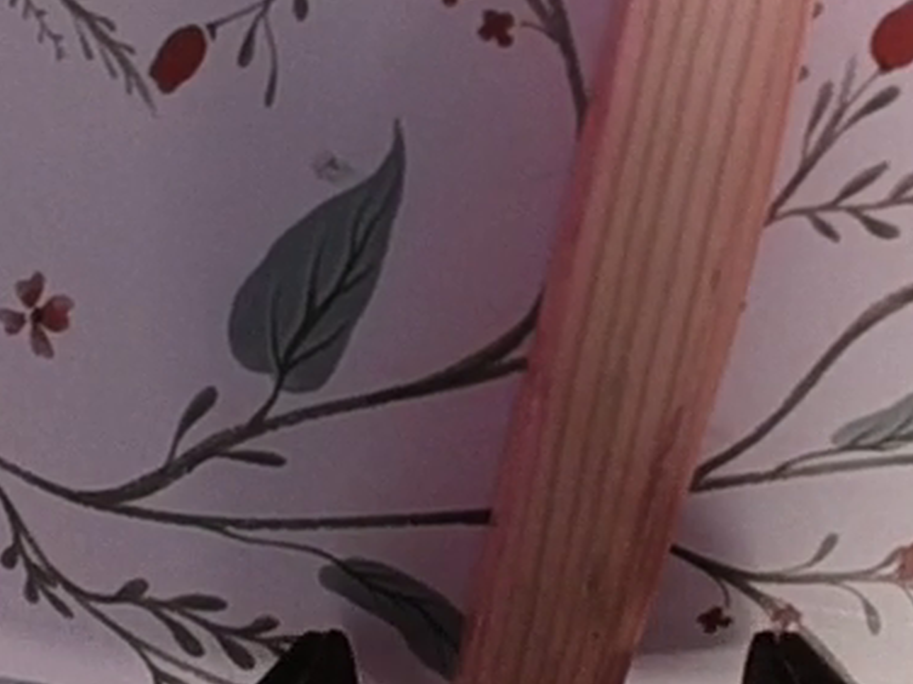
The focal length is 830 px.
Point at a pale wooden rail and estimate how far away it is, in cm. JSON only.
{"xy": [683, 134], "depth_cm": 7.6}
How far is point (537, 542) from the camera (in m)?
0.081
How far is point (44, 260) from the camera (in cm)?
9.1
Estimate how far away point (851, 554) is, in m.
0.099
